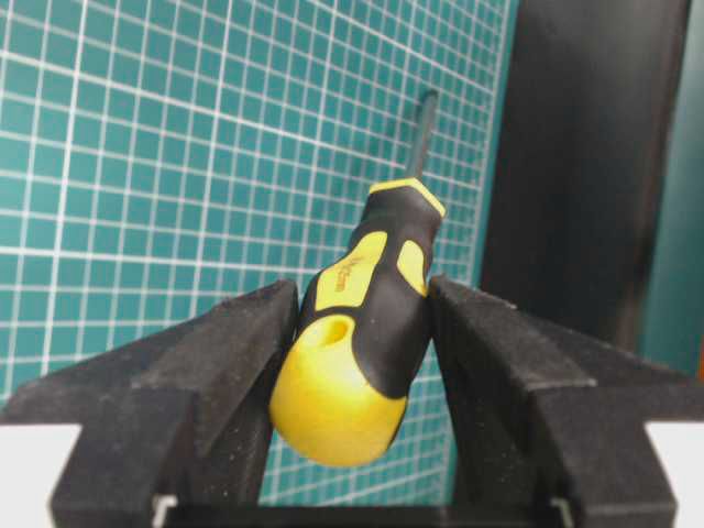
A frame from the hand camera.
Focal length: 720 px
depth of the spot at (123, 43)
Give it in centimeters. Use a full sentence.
Measured from the camera, the spot at (123, 43) is 19.7 cm away.
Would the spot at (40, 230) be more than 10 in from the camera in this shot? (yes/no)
No.
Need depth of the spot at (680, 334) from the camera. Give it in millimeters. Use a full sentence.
Looking through the camera, the spot at (680, 334) is about 489 mm away.
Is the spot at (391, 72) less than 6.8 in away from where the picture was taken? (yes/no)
No.
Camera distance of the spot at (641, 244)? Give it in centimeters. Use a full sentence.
The z-distance from the camera to the spot at (641, 244) is 51.3 cm.
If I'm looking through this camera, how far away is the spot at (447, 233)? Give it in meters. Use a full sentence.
Looking through the camera, the spot at (447, 233) is about 0.339 m away.
